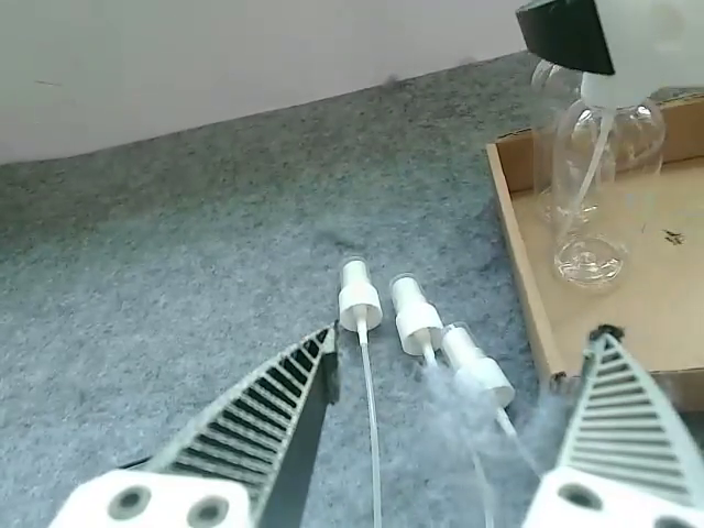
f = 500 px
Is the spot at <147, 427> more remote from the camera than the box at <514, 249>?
Yep
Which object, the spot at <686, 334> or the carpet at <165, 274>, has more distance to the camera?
carpet at <165, 274>
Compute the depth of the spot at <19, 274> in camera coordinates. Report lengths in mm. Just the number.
392
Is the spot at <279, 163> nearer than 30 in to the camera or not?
Yep
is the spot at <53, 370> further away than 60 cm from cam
Nope
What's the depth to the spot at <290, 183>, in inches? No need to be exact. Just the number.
15
